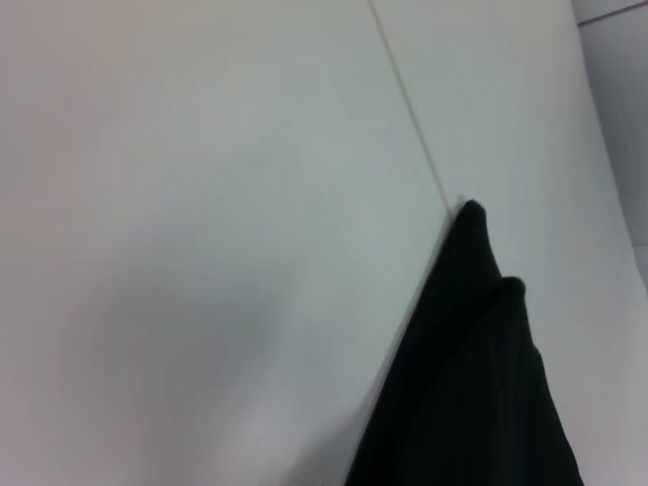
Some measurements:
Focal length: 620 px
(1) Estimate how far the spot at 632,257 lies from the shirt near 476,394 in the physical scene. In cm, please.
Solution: 72.3
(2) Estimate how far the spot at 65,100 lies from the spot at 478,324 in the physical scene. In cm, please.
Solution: 20.6
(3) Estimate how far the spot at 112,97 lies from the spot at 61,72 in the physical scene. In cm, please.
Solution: 1.4
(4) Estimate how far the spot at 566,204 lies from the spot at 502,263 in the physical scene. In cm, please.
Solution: 22.2
